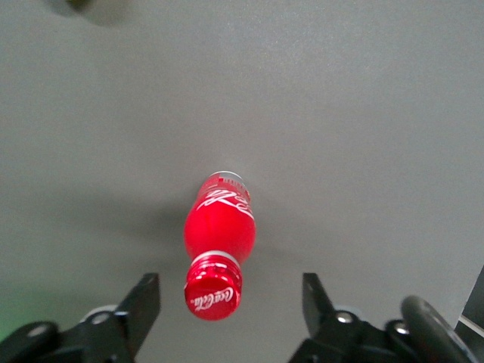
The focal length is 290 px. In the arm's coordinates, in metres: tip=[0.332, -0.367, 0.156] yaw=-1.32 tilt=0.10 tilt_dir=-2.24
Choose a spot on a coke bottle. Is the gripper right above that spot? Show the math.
Coke bottle: pixel (219, 235)
Going straight down, the gripper lands at: (227, 282)
Error right in the picture ≈ -0.004 m
Error up in the picture ≈ 0.022 m
Picture right, in the arm's axes = (cos(yaw), sin(yaw)) = (cos(-1.32), sin(-1.32)) = (0.248, -0.969)
Picture up, in the arm's axes = (-sin(yaw), cos(yaw)) = (0.969, 0.248)
Move = error right · picture right + error up · picture up = -0.004 · (0.248, -0.969) + 0.022 · (0.969, 0.248) = (0.020, 0.009) m
Goal = tip + move = (0.332, -0.367) + (0.020, 0.009) = (0.352, -0.358) m
Distance to move = √(0.020² + 0.009²) = 0.022 m
Lined up (within 0.02 m)? 0.022 ≥ 0.02, so no
